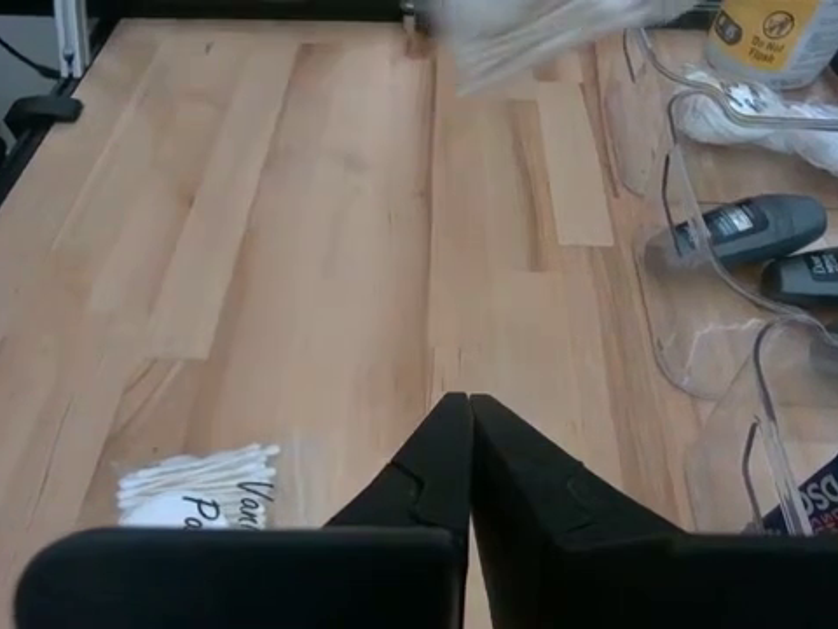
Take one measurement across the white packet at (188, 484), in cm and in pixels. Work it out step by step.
Physical span ≈ 8.0 cm
Endpoints: (119, 484), (275, 486)
Span in pixels = sqrt((275 - 119)^2 + (486 - 484)^2) = 156 px
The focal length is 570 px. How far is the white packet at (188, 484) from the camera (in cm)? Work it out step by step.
Distance = focal length * physical span / span in pixels = 570 * 8.0 / 156 = 29.2 cm
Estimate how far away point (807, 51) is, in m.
0.495
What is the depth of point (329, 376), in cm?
34.9
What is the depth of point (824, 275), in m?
0.360
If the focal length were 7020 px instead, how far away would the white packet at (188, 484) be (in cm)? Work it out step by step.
Distance = focal length * physical span / span in pixels = 7020 * 8.0 / 156 = 360.0 cm
